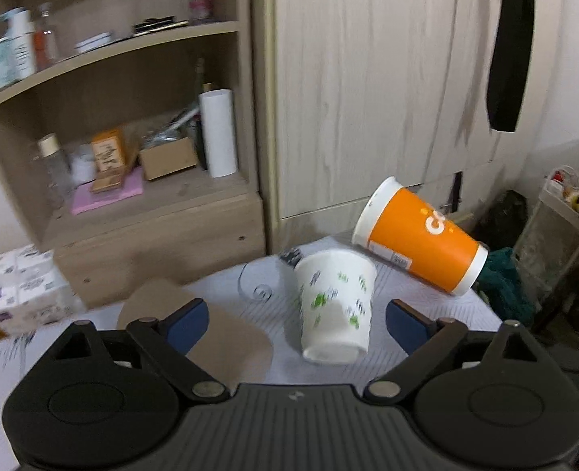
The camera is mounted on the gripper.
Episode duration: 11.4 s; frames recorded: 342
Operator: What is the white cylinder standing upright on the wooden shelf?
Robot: It looks like a roll of paper towels.
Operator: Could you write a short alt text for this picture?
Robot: A dark gripper reaches over a light tabletop holding several tapered cups, with wooden shelving behind.
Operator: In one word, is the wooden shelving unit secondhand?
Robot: Unknown
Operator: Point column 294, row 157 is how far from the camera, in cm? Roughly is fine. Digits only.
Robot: 50
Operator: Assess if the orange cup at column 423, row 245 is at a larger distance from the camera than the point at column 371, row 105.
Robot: No.
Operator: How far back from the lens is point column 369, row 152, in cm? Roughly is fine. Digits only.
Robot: 56
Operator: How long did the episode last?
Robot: 11.4 s
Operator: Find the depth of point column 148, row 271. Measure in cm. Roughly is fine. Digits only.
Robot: 57
